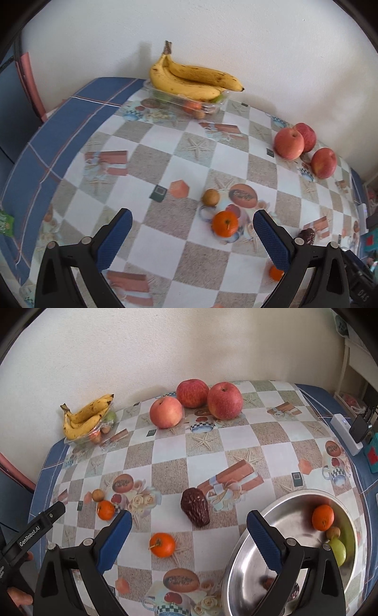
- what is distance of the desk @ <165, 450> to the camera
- 28 cm
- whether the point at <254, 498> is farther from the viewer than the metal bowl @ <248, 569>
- yes
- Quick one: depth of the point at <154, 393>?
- 40 cm
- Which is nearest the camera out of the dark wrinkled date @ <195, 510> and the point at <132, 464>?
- the dark wrinkled date @ <195, 510>
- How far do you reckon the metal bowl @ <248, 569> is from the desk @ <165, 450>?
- 25 cm
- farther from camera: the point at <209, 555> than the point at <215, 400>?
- no
